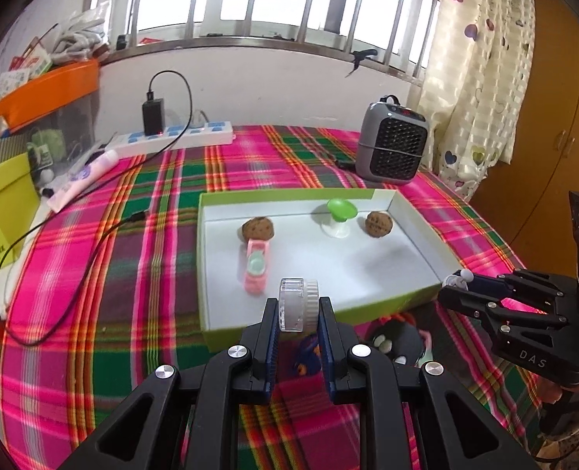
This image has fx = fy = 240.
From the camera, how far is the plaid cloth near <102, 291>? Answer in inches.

6.5 in.

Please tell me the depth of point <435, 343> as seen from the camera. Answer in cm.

17.0 cm.

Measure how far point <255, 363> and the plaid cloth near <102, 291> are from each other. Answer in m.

0.183 m.

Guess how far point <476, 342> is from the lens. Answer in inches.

6.7 in.

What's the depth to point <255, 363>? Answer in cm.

7.1 cm.

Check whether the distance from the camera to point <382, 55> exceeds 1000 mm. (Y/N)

N.

